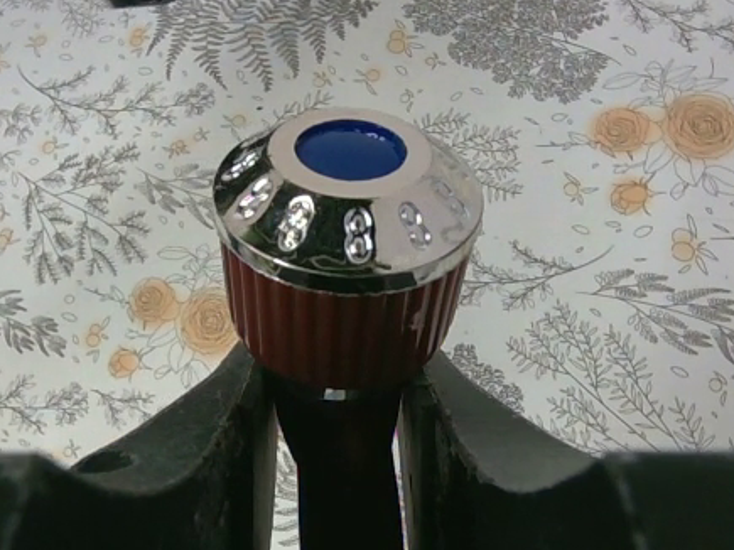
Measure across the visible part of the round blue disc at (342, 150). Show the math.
Actual span ≈ 1.6 cm
Endpoints: (296, 150), (405, 150)
Span in the image = 405 − 296 = 109 px
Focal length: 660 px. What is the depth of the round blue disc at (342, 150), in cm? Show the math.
Depth = focal length × actual span ÷ span in the image = 660 × 1.6 ÷ 109 = 9.7 cm
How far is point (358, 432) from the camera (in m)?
0.111
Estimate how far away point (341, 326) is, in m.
0.090
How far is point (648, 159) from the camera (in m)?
0.352
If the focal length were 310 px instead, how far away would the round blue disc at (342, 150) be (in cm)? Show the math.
Depth = focal length × actual span ÷ span in the image = 310 × 1.6 ÷ 109 = 4.6 cm
